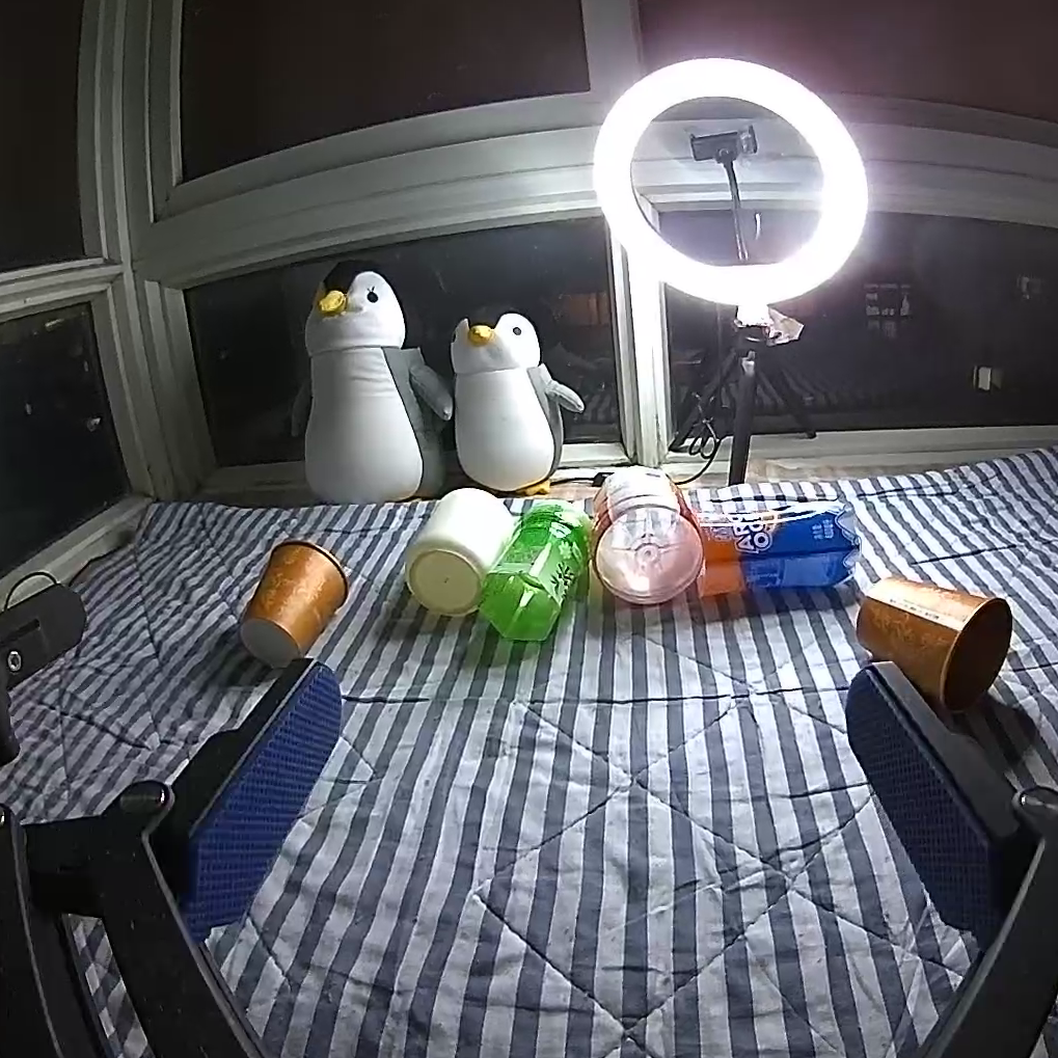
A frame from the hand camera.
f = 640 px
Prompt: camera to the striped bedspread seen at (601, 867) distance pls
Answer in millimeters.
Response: I'd say 273 millimeters.

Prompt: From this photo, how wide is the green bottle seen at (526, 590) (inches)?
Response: 2.3 inches or so.

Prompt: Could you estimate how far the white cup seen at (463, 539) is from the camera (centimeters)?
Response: It's 49.2 centimeters away.

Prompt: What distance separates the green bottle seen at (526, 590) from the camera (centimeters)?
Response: It's about 44.8 centimeters away.

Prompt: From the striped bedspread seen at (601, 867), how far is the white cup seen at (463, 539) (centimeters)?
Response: Straight line: 28.2 centimeters.

